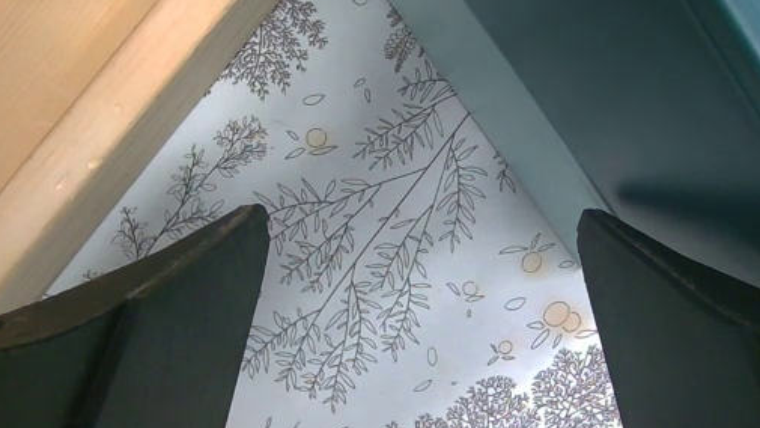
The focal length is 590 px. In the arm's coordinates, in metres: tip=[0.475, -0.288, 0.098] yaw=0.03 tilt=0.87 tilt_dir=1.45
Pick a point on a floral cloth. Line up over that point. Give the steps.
Floral cloth: at (425, 366)
Spot straight below the gripper: (390, 194)
Offset right in the picture ≈ 0.013 m
Offset up in the picture ≈ -0.067 m
Picture right, in the arm's axes = (cos(yaw), sin(yaw)) = (cos(0.03), sin(0.03)) = (1.000, 0.030)
Picture up, in the arm's axes = (-sin(yaw), cos(yaw)) = (-0.030, 1.000)
Move = offset right × picture right + offset up × picture up = 0.013 × (1.000, 0.030) + (-0.067) × (-0.030, 1.000) = (0.015, -0.067) m
New position = tip + move = (0.475, -0.288) + (0.015, -0.067) = (0.490, -0.355) m
Distance to move = √(0.015² + (-0.067)²) = 0.069 m
Already lined up (within 0.02 m)? 0.069 ≥ 0.02, so no
